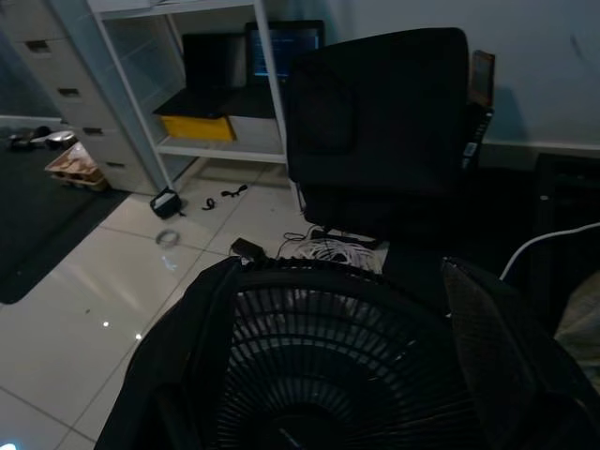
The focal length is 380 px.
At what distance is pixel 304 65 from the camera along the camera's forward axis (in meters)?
0.947

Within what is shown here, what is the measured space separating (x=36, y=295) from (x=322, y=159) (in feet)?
3.298

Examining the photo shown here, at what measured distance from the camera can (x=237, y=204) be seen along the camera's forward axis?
1.338 m

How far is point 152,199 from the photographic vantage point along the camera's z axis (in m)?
1.457

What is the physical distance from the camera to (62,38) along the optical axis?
1064mm

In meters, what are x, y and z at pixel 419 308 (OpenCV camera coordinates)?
(0.087, 0.065, 0.280)

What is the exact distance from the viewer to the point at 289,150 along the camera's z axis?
104.6 cm

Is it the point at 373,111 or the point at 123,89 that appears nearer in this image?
the point at 373,111

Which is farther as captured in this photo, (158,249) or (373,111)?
(158,249)

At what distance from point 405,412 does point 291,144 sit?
825mm

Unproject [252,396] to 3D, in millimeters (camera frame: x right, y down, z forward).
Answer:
(-41, 150, 326)

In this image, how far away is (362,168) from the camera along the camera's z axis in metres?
0.938

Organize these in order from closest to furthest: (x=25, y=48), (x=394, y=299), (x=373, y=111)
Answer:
(x=394, y=299), (x=373, y=111), (x=25, y=48)

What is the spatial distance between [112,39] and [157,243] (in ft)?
2.071

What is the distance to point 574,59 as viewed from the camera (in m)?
0.945

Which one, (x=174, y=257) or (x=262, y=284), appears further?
(x=174, y=257)

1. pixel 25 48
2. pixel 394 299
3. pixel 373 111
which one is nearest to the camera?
pixel 394 299

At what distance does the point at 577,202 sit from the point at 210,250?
3.304 feet

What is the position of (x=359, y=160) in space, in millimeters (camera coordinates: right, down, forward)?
(145, -145, 939)

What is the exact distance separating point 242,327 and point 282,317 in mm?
34

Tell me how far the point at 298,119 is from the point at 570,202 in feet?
2.309

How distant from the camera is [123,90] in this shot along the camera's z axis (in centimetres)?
122.4

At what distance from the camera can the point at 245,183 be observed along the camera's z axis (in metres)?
1.412
